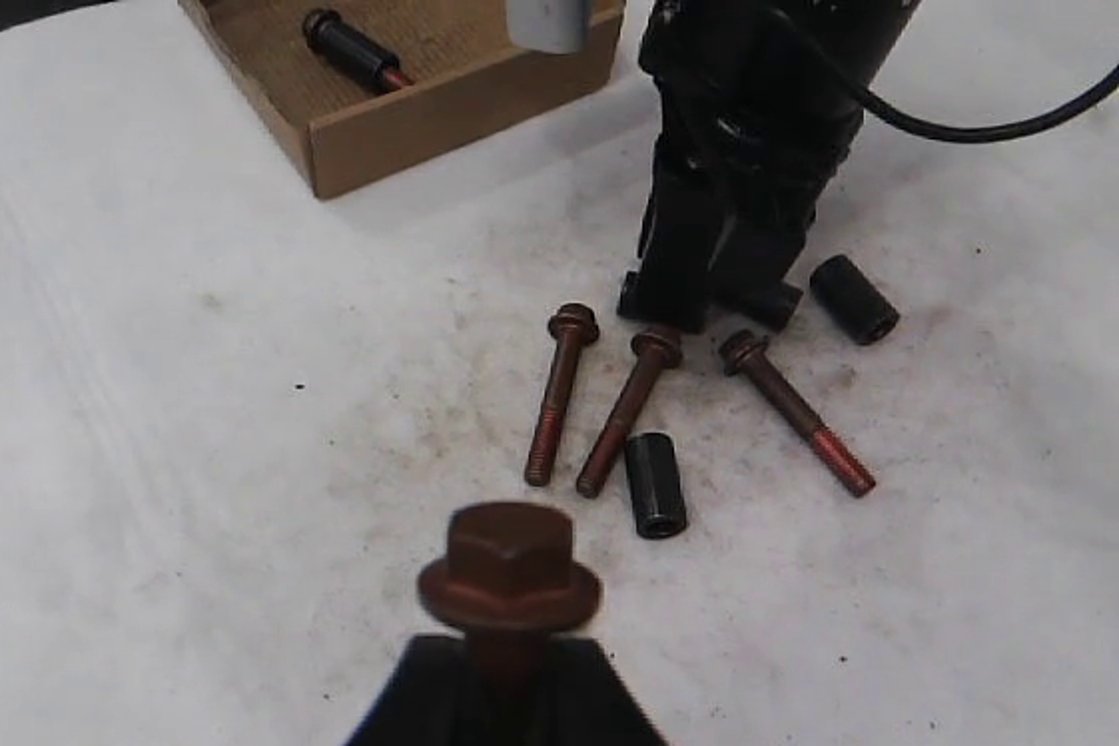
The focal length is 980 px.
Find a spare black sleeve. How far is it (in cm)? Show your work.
Pixel: (657, 487)
Edge pixels: (646, 434), (664, 538)
Span in pixels = √((664 - 646)² + (538 - 434)²) = 106 px
Real span ≈ 3.7 cm
Distance = focal length × real span / span in pixels = 980 × 3.7 / 106 = 34.2 cm
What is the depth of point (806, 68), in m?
0.286
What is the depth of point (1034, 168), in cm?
44.3
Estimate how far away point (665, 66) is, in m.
0.310
